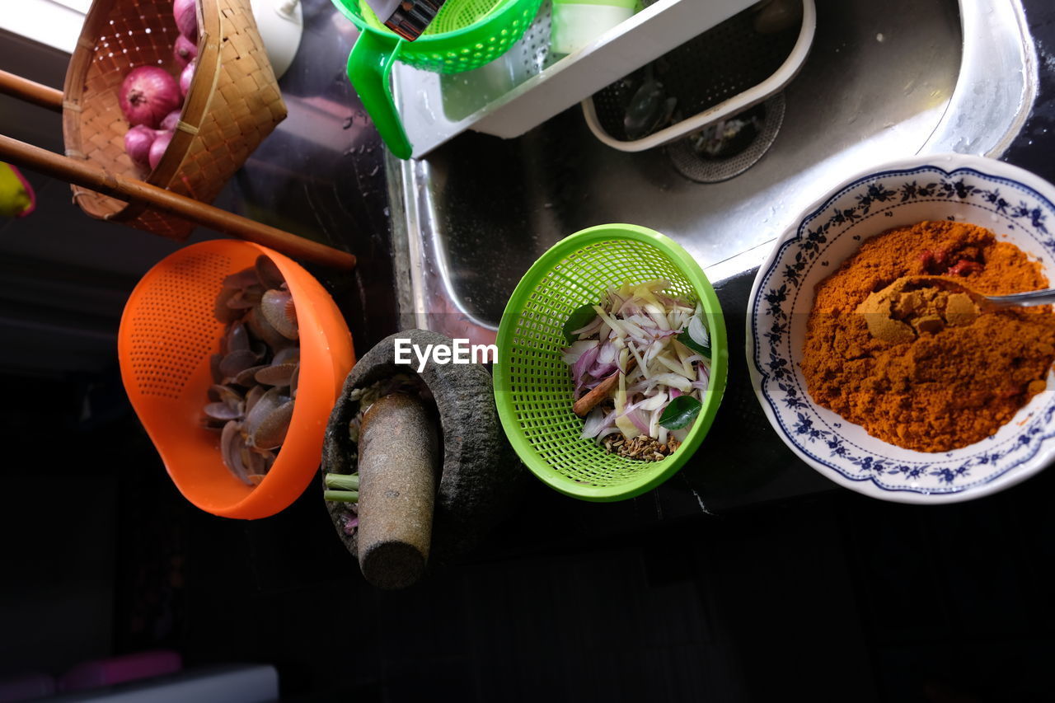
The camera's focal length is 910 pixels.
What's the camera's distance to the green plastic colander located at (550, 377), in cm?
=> 64
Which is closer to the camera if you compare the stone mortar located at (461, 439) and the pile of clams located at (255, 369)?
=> stone mortar
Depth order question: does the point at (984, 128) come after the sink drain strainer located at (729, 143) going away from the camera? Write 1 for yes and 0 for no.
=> 0
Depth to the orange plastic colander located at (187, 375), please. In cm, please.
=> 79
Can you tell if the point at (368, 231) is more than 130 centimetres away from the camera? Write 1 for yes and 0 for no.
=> 0
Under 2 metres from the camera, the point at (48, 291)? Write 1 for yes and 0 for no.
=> 1
